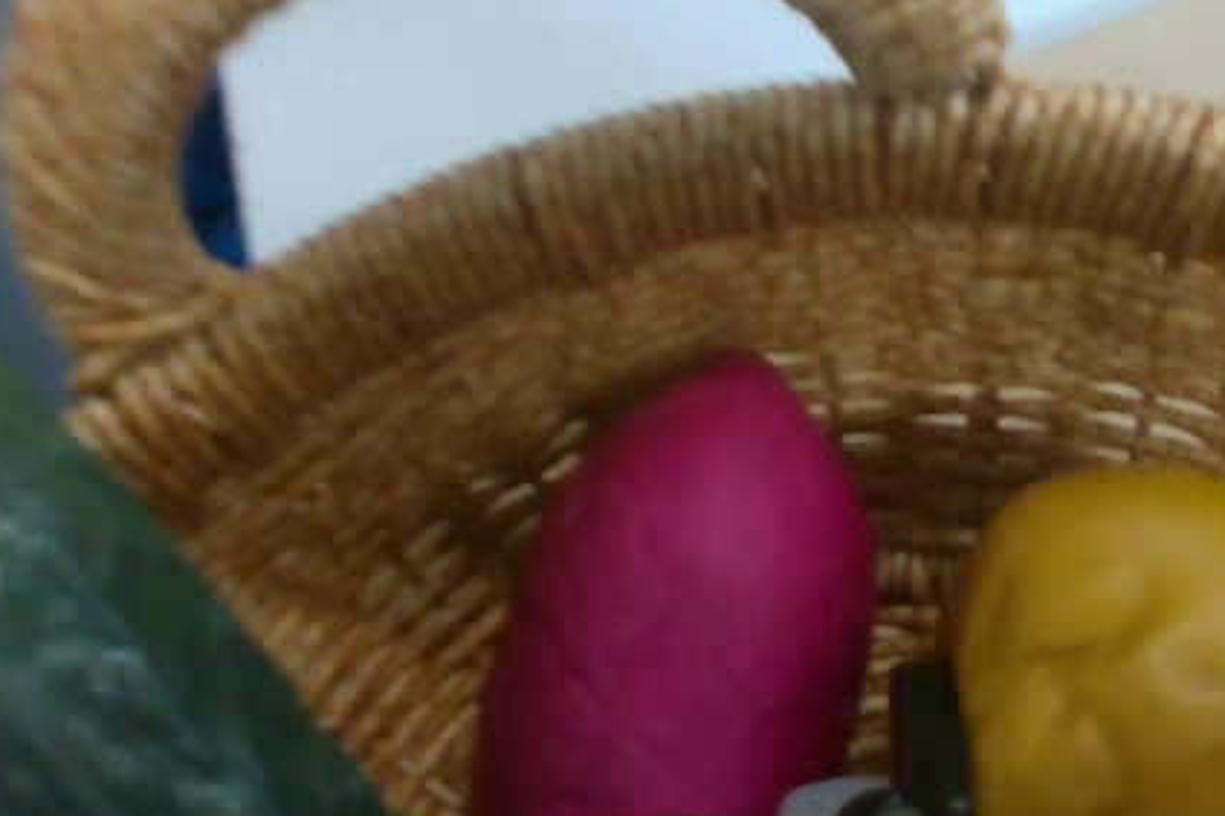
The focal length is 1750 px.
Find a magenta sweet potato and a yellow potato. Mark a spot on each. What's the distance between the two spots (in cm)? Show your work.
Magenta sweet potato: pixel (679, 614), depth ≈ 20.9 cm
Yellow potato: pixel (1188, 614), depth ≈ 16.1 cm
Gap in the image plane ≈ 5.2 cm
Depth gap = 20.9 - 16.1 = 4.8 cm
Straight-line distance = √(gap in the image plane² + depth gap²) = √(5.2² + 4.8²) = 7.1 cm
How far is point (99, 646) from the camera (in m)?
0.17
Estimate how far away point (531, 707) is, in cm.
21.4
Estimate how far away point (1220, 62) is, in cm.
27.9
